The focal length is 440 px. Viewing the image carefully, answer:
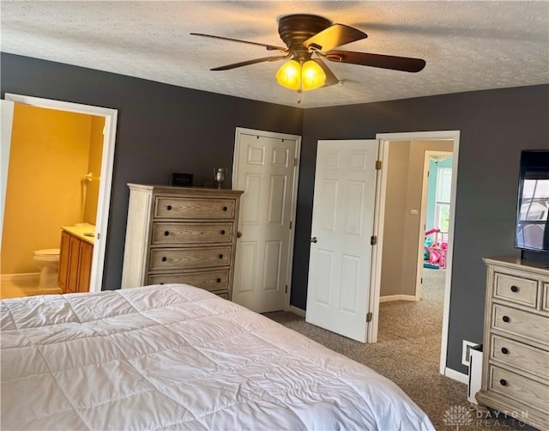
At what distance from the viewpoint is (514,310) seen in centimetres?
297

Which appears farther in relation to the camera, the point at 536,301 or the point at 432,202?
the point at 432,202

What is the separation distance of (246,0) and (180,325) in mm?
1600

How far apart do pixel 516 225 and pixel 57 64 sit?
12.7 feet

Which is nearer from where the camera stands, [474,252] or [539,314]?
[539,314]

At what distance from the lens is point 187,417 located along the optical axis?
135 centimetres

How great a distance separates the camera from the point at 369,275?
4.43 metres

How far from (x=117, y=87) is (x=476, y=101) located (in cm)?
314

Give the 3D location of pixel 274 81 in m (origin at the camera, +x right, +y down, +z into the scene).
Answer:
(0.00, -1.19, 3.92)

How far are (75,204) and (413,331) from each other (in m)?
4.68

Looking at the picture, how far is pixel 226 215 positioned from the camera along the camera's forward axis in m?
4.15

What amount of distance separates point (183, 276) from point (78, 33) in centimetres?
206

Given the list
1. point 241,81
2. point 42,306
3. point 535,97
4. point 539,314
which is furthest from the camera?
point 241,81

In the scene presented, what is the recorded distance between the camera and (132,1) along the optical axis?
2.25m

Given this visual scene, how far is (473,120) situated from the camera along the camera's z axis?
3.71m

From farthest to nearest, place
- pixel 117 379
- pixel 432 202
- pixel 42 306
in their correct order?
1. pixel 432 202
2. pixel 42 306
3. pixel 117 379

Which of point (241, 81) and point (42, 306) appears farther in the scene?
point (241, 81)

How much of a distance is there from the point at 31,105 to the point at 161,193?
4.23 ft

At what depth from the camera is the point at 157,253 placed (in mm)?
3760

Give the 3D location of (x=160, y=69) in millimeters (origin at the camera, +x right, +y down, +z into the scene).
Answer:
(-959, -1227, 3713)

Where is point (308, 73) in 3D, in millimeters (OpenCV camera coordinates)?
(174, -730, 2262)

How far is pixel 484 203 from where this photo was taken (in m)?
3.62

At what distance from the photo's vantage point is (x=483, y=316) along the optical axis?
357 centimetres
